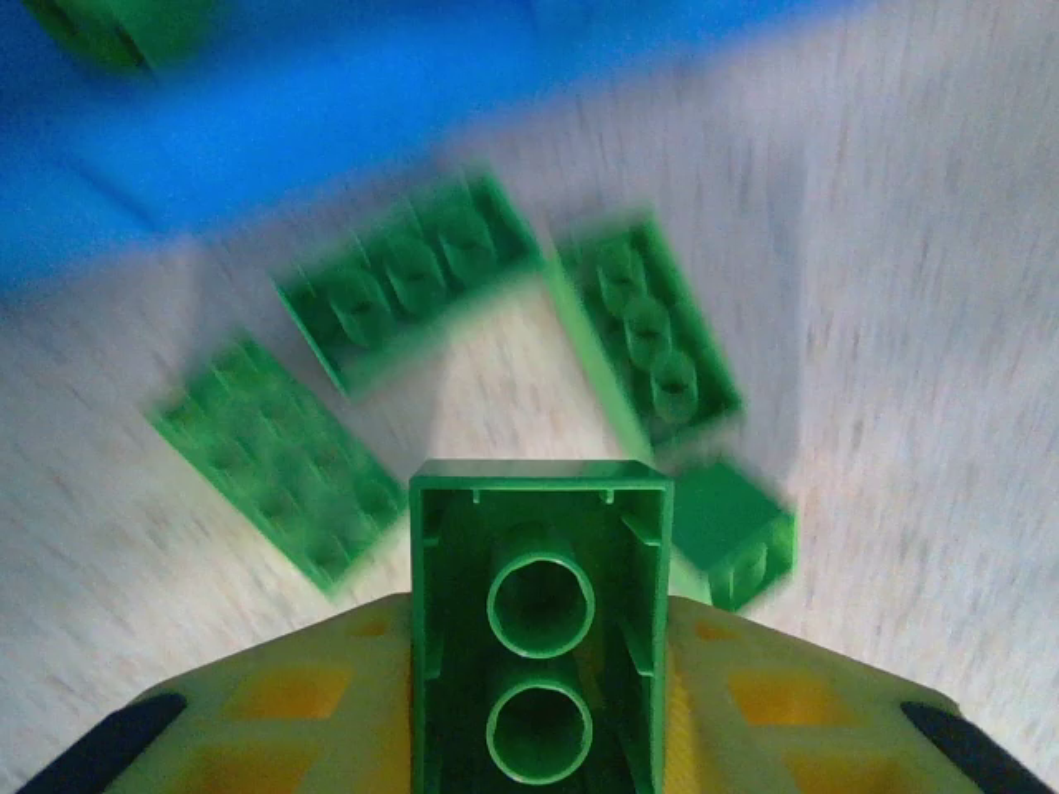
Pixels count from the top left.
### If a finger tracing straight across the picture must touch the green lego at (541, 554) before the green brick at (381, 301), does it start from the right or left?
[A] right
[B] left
A

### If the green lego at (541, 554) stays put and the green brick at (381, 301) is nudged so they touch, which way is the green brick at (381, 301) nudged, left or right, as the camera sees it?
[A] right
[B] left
A

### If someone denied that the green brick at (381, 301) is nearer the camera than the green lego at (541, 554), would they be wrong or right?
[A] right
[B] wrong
A

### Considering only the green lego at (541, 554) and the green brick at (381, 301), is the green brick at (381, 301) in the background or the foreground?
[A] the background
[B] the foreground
A

